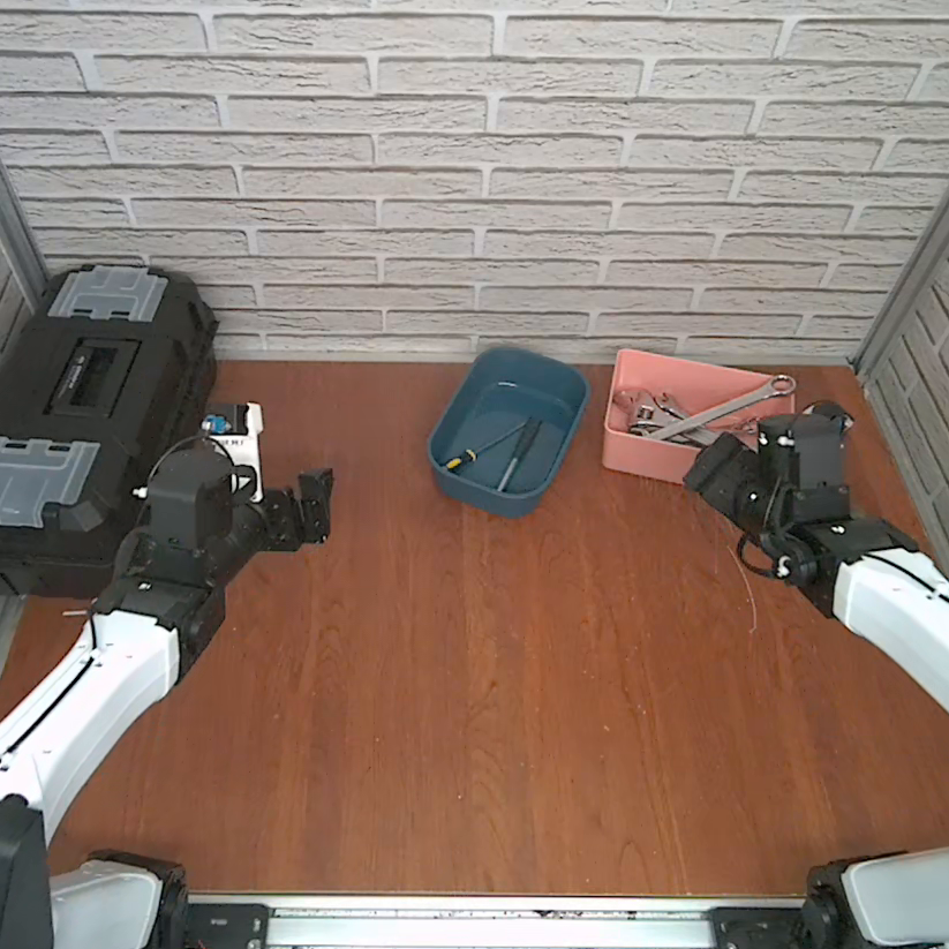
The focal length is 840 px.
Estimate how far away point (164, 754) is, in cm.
87.2
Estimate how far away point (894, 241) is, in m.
1.108
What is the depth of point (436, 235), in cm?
110.9
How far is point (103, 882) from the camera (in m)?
0.601
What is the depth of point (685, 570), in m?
1.016
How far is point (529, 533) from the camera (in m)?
1.041
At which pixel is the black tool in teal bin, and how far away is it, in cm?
(520, 429), 114.5 cm
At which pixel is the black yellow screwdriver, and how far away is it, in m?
(466, 454), 1.104 m
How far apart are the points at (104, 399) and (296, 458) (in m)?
0.268
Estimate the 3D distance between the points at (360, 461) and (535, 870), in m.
0.531
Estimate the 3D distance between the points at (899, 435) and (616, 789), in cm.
70.2
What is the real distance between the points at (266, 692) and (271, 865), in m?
0.173
